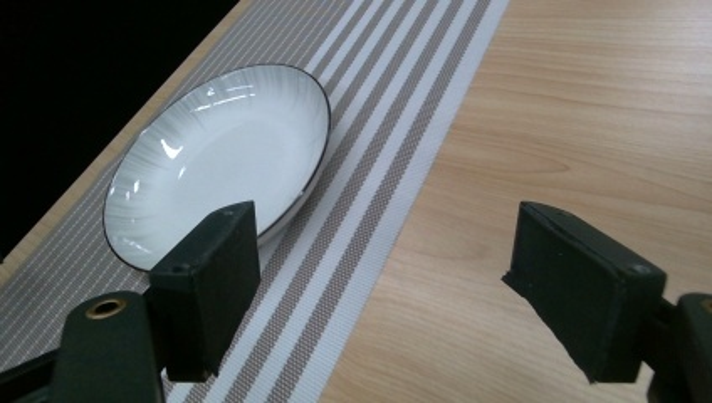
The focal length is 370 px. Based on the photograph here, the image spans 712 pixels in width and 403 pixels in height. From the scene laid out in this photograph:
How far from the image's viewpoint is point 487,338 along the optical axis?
0.167 m

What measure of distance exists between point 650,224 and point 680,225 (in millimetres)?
11

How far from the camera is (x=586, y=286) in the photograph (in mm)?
70

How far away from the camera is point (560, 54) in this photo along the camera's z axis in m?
0.242

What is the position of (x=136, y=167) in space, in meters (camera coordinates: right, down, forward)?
(-0.174, -0.027, 0.288)

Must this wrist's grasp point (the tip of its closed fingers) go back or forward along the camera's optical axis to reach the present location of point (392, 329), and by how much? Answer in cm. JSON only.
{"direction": "forward", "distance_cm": 7.1}

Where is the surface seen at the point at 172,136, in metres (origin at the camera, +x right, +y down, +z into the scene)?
(-0.154, -0.054, 0.306)

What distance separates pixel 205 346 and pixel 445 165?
0.184 meters

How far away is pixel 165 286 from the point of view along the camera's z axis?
6.5cm

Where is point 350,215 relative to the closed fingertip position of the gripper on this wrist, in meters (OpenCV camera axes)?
(-0.012, 0.003, 0.115)

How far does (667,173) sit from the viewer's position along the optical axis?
180 mm

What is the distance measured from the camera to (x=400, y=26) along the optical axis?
0.315 m

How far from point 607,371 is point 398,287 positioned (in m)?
0.129

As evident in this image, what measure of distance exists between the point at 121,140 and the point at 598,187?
40.5 centimetres

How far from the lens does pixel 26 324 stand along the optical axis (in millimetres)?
270

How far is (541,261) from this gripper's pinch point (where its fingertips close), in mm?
45

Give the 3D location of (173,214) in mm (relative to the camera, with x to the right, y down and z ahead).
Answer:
(-136, 10, 273)

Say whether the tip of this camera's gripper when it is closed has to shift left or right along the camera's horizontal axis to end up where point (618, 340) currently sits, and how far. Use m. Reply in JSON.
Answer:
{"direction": "right", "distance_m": 0.039}

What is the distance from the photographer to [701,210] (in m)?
0.167

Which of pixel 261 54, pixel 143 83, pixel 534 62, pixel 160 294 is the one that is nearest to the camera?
pixel 160 294

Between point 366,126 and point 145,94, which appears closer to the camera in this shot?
point 366,126

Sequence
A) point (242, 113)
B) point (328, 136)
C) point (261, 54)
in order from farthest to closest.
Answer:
point (261, 54) → point (242, 113) → point (328, 136)

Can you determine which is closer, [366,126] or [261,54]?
[366,126]

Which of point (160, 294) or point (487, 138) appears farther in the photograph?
point (487, 138)

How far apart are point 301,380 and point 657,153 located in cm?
21.6

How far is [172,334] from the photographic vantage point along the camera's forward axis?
68mm

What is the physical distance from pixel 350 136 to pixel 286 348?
147mm
